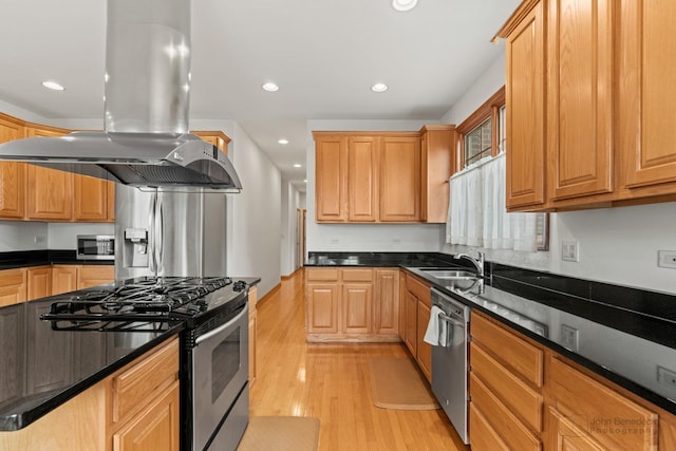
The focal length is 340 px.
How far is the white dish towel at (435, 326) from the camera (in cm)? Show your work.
Edge pixels: (441, 309), (431, 345)
Real size ≈ 25.6 cm
Size in pixels = √((441 − 431)² + (345 − 309)²) = 37 px
Distance from the camera = focal length × real size ÷ size in pixels = 340 × 25.6 ÷ 37 = 235.2 cm
